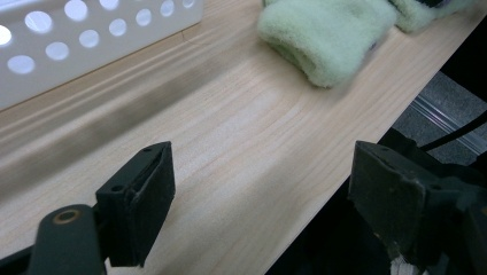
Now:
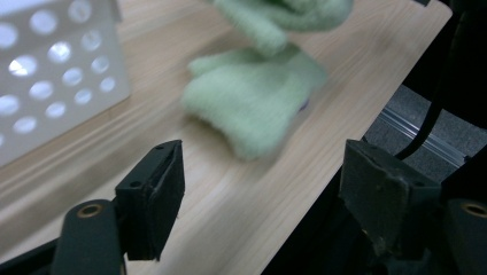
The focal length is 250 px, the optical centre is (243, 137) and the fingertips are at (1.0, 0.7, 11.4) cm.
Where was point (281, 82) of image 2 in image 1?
[357, 15]
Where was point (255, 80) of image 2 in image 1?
[333, 9]
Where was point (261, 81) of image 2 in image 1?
[338, 11]
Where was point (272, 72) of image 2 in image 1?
[350, 3]
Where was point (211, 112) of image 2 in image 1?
[295, 33]
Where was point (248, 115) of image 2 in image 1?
[329, 39]
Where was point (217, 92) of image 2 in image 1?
[300, 13]
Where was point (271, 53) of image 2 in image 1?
out of view
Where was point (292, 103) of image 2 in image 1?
[366, 37]
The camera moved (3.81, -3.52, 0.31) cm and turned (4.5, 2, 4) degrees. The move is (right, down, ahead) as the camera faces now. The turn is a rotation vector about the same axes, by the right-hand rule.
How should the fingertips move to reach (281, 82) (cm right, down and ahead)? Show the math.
Same point in image 1: (357, 15)
Lens distortion: small
Without the rotation = (357, 15) rotated by (-4.5, -2, -4) degrees = (335, 33)
Shift in x = 335 - 281 = 54 px
Pixels from centre = 335 - 243 = 92 px
Depth = (focal length * move right - pixels from centre * move ahead) / shift = (250 * 3.81 - 92 * 0.31) / 54 = (952.5 - 28.52) / 54 = 923.98 / 54 = 17.1 cm
Right of the camera = (x - centre x) * depth / focal length = (281 - 243) * 17.1 / 250 = 2.6 cm
Down from the camera = (y - centre y) * depth / focal length = (82 - 137) * 17.1 / 250 = -3.8 cm
From the fingertips = (right, down, depth) - fingertips = (2.6, -3.8, 17.1) - (1.0, 0.7, 11.4) = (1.6, -4.5, 5.7) cm
Would closing now pinch that exact spot? no
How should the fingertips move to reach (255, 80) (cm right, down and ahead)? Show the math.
Same point in image 1: (333, 9)
Lens distortion: small
Without the rotation = (333, 9) rotated by (-4.5, -2, -4) degrees = (312, 29)
Shift in x = 312 - 255 = 57 px
Pixels from centre = 312 - 243 = 69 px
Depth = (focal length * move right - pixels from centre * move ahead) / shift = (250 * 3.81 - 69 * 0.31) / 57 = (952.5 - 21.39) / 57 = 931.11 / 57 = 16.3 cm
Right of the camera = (x - centre x) * depth / focal length = (255 - 243) * 16.3 / 250 = 0.8 cm
Down from the camera = (y - centre y) * depth / focal length = (80 - 137) * 16.3 / 250 = -3.7 cm
From the fingertips = (right, down, depth) - fingertips = (0.8, -3.7, 16.3) - (1.0, 0.7, 11.4) = (-0.2, -4.4, 4.9) cm
Would closing now pinch that exact spot? no
